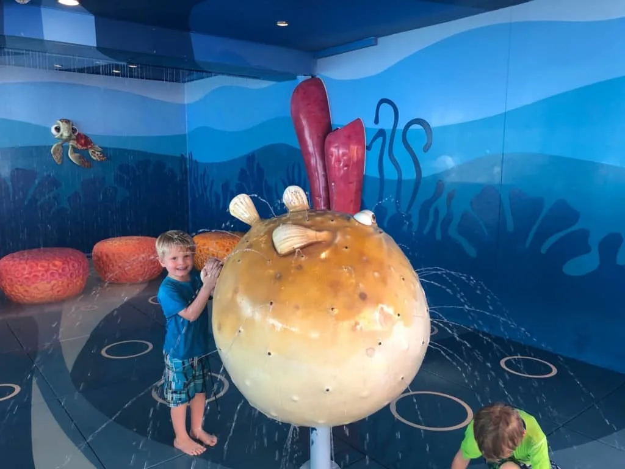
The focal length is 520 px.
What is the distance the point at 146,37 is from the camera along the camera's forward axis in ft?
12.3

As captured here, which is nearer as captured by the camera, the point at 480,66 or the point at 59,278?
the point at 480,66

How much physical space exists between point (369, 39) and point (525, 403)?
10.0 ft

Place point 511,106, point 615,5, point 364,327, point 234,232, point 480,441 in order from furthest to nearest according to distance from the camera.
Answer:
point 234,232, point 511,106, point 615,5, point 480,441, point 364,327

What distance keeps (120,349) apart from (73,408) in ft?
2.83

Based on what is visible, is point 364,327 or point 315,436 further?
point 315,436

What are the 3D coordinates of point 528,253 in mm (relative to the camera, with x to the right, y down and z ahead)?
(1529, 136, 3650)

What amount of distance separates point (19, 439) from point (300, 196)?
1981 mm

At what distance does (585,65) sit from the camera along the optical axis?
322 cm

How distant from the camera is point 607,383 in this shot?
10.2 feet

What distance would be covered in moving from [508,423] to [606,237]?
7.15 ft

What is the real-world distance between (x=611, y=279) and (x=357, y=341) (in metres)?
2.80

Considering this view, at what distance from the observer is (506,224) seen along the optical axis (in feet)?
12.3

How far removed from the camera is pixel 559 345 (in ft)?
11.6

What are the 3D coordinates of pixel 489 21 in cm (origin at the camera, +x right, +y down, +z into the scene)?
(125, -151, 365)

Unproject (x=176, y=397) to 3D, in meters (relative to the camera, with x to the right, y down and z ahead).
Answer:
(-0.59, 0.71, 2.24)

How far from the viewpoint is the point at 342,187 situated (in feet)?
4.69

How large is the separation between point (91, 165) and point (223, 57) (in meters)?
3.19

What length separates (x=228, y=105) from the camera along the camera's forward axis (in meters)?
6.49

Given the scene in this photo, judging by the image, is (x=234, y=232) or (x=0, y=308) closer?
(x=0, y=308)

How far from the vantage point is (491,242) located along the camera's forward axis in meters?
3.86

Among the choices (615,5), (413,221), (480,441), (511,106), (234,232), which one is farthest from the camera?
(234,232)

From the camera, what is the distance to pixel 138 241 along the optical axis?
5539 millimetres
